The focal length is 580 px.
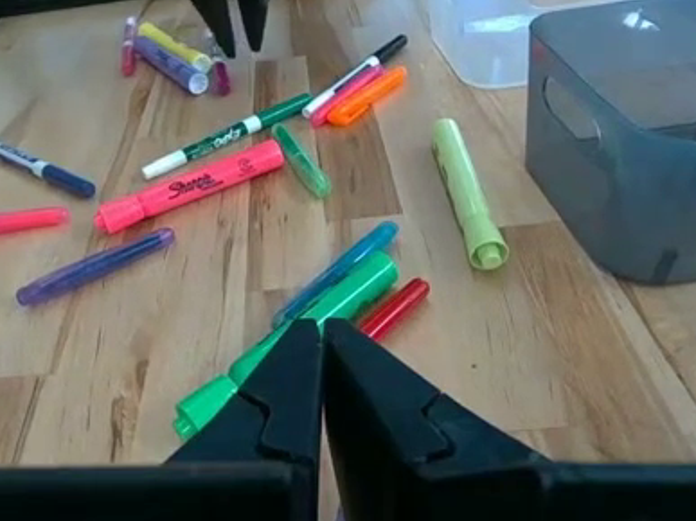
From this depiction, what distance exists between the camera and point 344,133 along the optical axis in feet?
1.314

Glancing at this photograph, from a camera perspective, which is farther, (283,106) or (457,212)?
(283,106)

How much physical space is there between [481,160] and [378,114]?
0.287 feet

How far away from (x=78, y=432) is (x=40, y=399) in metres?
0.029

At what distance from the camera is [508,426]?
236mm

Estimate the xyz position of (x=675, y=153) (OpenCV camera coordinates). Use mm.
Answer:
(124, -41, 237)

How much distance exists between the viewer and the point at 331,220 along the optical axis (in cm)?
33.2

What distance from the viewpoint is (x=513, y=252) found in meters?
0.307

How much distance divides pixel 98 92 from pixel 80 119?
46 mm

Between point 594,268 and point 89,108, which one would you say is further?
point 89,108

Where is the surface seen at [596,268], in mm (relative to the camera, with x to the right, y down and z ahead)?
(117, 3, 296)

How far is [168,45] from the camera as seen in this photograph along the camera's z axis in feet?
1.617

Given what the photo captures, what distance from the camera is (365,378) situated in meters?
0.080

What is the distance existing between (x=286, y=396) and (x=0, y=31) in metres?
0.721

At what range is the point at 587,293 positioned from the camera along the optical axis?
0.285 meters

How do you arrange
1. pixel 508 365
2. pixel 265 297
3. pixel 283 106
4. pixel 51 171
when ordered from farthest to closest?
pixel 283 106 → pixel 51 171 → pixel 265 297 → pixel 508 365

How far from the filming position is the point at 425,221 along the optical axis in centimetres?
32.8

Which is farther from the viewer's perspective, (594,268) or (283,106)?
(283,106)

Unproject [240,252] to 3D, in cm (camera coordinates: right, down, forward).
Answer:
(-5.9, -0.5, 31.4)

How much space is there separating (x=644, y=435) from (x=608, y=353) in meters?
0.038

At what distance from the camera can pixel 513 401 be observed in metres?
0.244

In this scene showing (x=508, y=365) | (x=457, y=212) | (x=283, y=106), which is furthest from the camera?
(x=283, y=106)
